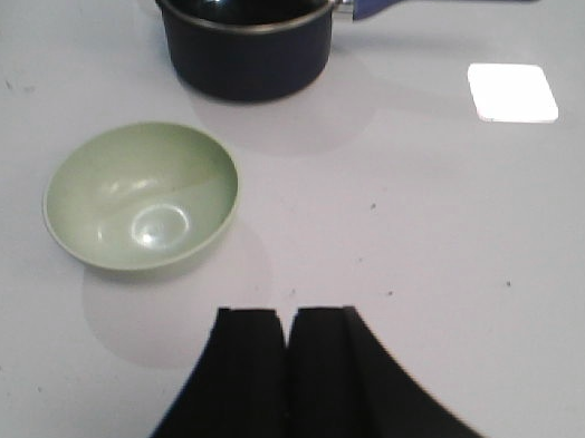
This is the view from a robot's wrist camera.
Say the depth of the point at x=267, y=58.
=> About 18.6 inches.
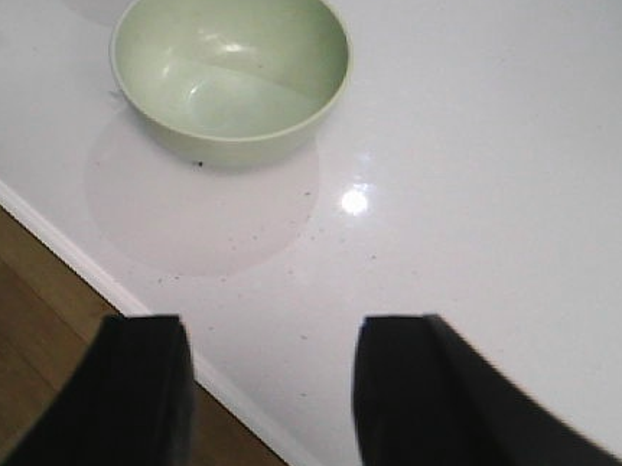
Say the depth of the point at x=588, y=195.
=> About 17.2 inches.
